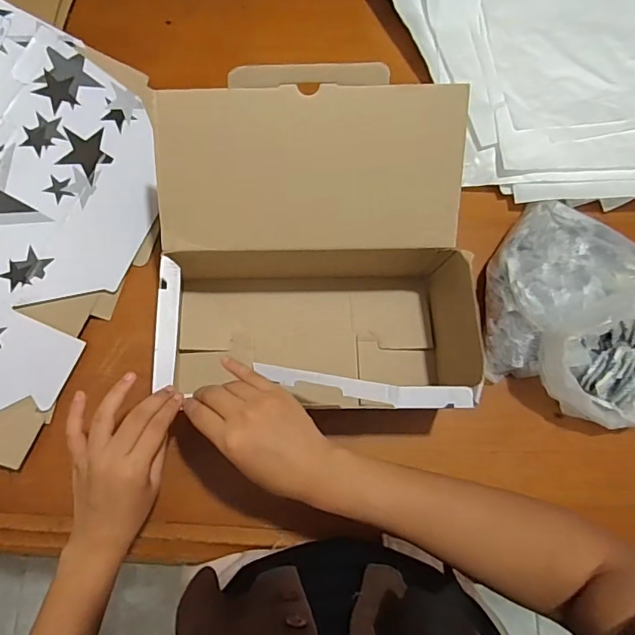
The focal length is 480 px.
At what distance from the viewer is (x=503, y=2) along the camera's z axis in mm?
607

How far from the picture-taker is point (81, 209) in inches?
19.27

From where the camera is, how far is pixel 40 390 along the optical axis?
479mm

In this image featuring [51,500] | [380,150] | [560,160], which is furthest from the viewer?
[560,160]

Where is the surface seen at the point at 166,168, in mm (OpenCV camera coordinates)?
(-141, -138, 416)

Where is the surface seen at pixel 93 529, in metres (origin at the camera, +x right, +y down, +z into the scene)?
(-0.176, 0.163, 0.367)

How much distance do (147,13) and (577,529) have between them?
0.724 metres

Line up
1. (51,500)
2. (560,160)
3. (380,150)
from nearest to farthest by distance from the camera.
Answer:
(380,150), (51,500), (560,160)

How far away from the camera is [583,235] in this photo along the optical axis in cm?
50.7

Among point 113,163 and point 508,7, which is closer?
point 113,163

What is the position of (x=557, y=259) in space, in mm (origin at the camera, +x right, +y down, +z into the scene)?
(231, -61, 497)

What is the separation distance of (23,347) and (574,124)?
661mm

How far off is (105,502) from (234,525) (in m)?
0.165

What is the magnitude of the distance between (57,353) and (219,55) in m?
0.437

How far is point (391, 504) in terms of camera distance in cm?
36.8

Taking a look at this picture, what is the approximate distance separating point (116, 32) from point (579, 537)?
71.6 centimetres

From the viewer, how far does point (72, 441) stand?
37.4 centimetres

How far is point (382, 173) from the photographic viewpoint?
1.444 feet

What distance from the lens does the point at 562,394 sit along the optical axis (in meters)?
0.493

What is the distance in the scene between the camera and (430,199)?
44.7cm

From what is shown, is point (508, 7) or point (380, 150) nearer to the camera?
point (380, 150)

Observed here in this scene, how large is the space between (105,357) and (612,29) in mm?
733
